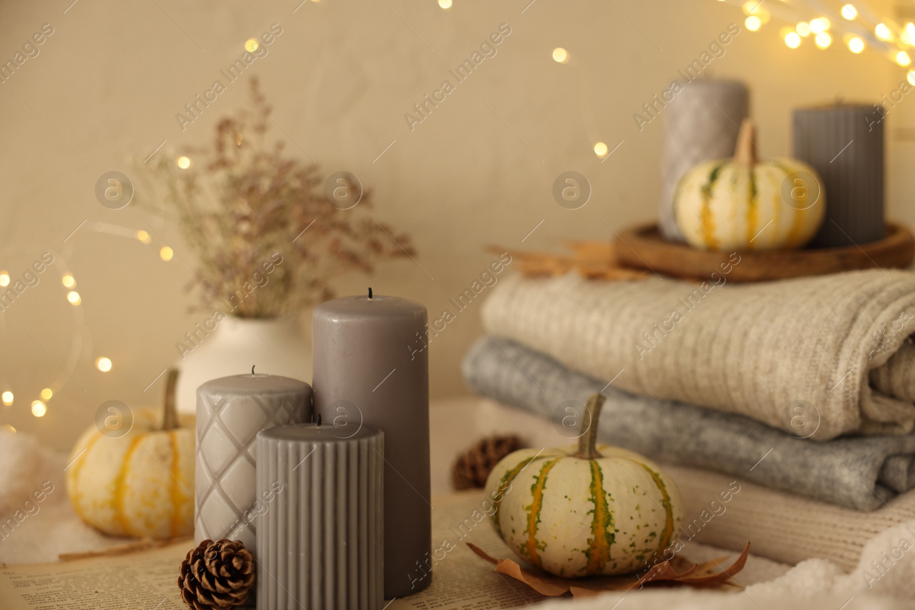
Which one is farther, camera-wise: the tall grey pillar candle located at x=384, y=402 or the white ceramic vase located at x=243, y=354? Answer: the white ceramic vase
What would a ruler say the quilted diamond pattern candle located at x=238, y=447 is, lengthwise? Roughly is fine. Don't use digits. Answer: nine centimetres
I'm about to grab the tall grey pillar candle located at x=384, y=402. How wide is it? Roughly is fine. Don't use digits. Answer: five centimetres
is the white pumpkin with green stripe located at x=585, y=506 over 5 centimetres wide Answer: yes
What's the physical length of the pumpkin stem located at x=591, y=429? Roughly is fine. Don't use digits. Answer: three centimetres
